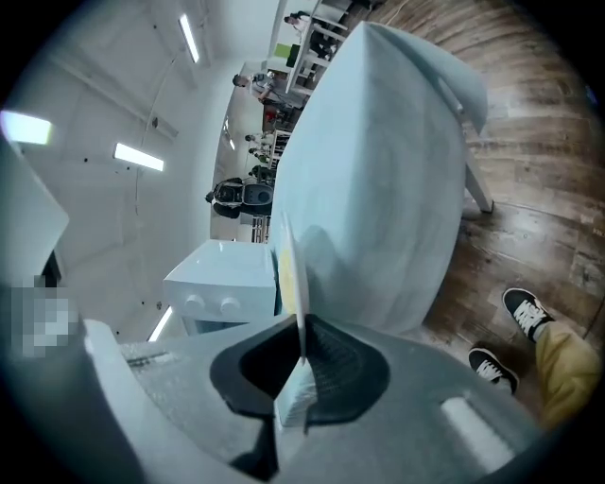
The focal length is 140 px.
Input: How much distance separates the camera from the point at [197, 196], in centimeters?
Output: 303.3 centimeters.
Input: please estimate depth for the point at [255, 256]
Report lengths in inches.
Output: 16.5 inches.
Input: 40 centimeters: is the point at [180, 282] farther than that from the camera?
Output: No.
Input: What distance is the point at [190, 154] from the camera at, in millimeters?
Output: 2696 millimeters.
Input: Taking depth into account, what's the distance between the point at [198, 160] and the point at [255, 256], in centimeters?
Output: 410.3 centimeters.
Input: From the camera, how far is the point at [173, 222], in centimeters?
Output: 292.9 centimeters.
